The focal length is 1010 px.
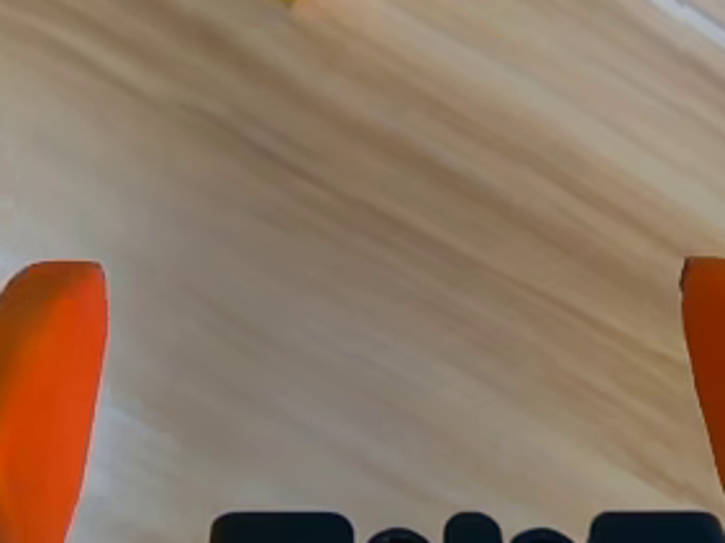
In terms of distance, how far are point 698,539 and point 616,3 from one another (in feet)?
0.997

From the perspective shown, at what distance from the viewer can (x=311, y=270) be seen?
332 millimetres

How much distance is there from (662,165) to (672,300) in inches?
1.91

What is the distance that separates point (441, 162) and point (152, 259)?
102mm

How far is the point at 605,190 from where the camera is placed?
0.354 metres

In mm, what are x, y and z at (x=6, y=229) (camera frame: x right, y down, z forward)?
(-111, -13, 311)

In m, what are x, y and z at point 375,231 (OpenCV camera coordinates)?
(0.004, -0.013, 0.336)

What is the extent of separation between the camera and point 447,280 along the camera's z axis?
0.342 metres

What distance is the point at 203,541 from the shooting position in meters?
0.324

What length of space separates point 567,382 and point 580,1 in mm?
134

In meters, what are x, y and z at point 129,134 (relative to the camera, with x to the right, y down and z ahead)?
(-0.075, -0.044, 0.319)

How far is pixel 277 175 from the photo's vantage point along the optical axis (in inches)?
12.97

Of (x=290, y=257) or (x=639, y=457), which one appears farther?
(x=639, y=457)

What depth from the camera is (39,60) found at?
31.4cm

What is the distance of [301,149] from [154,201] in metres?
0.050

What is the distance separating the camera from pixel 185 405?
0.323 meters

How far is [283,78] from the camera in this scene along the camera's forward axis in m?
0.330

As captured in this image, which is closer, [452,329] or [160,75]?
[160,75]

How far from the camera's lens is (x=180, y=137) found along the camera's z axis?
0.323m

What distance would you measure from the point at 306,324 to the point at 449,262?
53 millimetres

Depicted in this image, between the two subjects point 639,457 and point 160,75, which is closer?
point 160,75
